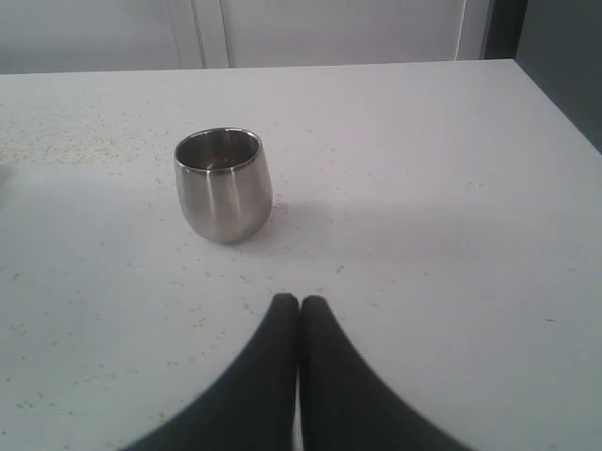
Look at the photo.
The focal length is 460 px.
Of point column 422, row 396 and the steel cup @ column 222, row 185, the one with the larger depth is the steel cup @ column 222, row 185.
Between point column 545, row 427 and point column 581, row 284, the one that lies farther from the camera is point column 581, row 284.
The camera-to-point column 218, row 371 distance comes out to 296 mm.
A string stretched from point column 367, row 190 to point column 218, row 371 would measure 223 mm.
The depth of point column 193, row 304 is 342 mm.
